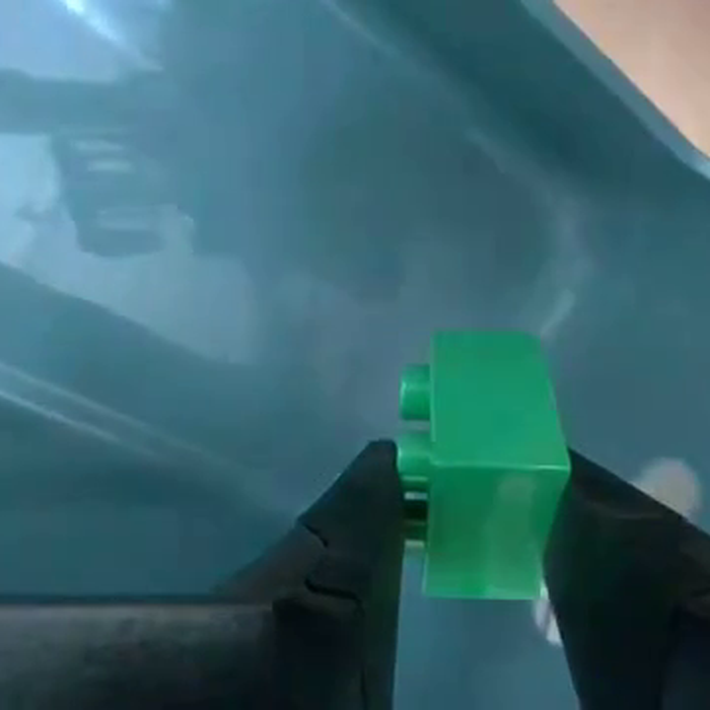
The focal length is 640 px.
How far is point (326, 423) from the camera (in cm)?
18.0
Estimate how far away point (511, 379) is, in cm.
10.0
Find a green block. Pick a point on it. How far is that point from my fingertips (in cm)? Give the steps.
Where the fingertips would meet: pixel (463, 473), depth ≈ 11.0 cm
Green block: pixel (486, 464), depth ≈ 8.7 cm
Forward = object depth - fingertip depth = 8.7 - 11.0 = -2.3 cm
Right of the fingertips ≈ 0.1 cm
Down from the fingertips ≈ -0.5 cm
Distance = √(forward² + right² + down²) = √((-2.3)² + 0.1² + (-0.5)²) = 2.4 cm
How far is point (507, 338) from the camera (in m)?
0.11
